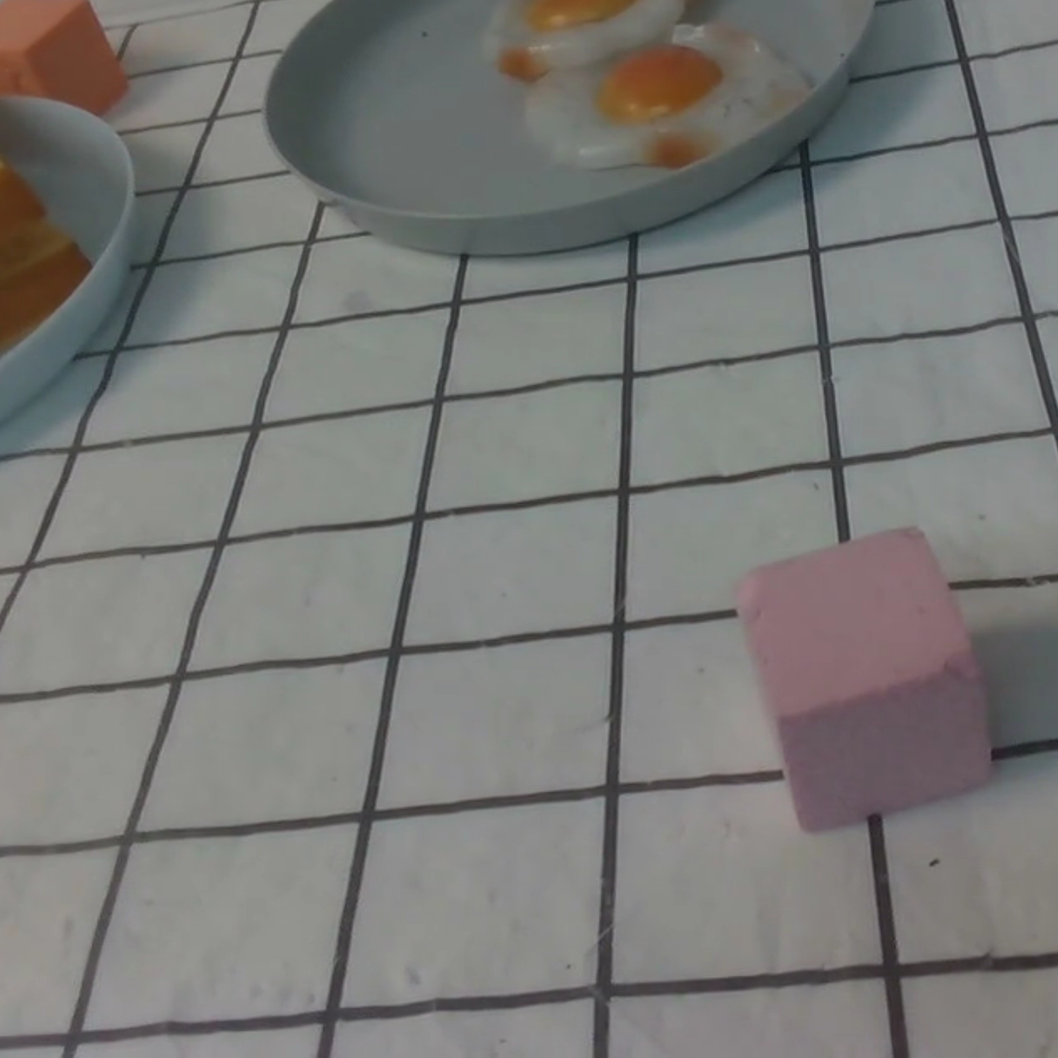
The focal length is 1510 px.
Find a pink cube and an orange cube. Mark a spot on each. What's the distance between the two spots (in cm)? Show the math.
Pink cube: pixel (847, 608), depth ≈ 25.8 cm
Orange cube: pixel (37, 51), depth ≈ 49.4 cm
Difference in the image plane ≈ 28.3 cm
Depth difference = 49.4 − 25.8 = 23.6 cm
Total distance = √(difference in the image plane² + depth difference²) = √(28.3² + 23.6²) = 36.8 cm
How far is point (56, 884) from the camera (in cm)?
29.8
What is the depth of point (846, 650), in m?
0.25
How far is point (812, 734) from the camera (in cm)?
24.9
